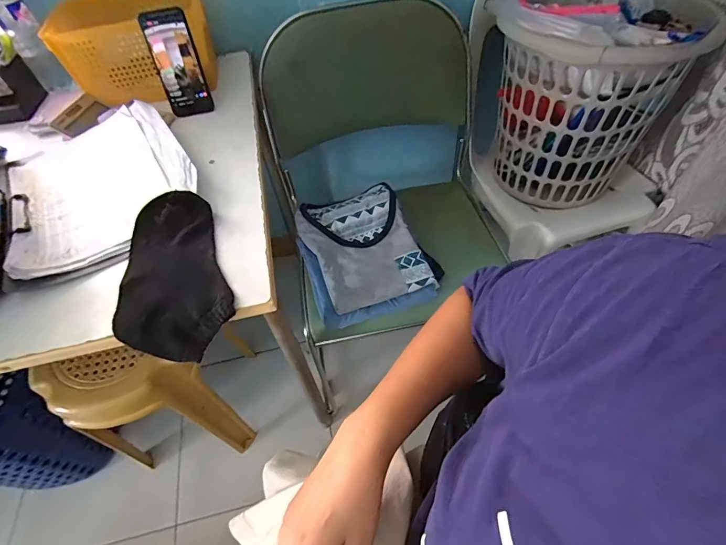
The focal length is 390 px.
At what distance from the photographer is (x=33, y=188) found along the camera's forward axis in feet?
2.006

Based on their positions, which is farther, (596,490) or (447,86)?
(447,86)

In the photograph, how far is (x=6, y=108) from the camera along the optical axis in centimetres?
73.8

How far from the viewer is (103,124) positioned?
2.182ft

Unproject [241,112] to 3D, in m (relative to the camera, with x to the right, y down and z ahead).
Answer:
(-0.226, -0.297, 0.717)

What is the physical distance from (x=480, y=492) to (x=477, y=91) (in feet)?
2.899

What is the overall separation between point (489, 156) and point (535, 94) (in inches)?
10.48

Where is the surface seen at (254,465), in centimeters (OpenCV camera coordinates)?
(-27.1, 48.0, 96.2)

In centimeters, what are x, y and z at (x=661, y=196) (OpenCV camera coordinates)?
(69.2, -17.5, 89.4)

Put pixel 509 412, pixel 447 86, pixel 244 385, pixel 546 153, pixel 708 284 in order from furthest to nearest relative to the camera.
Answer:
pixel 244 385 > pixel 447 86 > pixel 546 153 > pixel 509 412 > pixel 708 284

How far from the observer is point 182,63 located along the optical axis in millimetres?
673

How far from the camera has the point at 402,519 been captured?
34.3 cm

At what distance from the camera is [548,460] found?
214 millimetres

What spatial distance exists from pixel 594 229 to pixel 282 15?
0.827m

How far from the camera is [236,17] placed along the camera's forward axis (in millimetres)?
812

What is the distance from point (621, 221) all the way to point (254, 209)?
0.809 m

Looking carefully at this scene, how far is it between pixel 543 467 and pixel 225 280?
387mm

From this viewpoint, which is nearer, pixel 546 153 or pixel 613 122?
pixel 613 122

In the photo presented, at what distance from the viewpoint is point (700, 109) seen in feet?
2.542

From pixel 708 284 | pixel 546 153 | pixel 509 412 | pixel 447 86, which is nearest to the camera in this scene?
pixel 708 284

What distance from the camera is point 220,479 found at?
974mm

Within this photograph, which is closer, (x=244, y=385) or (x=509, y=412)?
(x=509, y=412)

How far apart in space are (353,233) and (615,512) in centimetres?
63.6
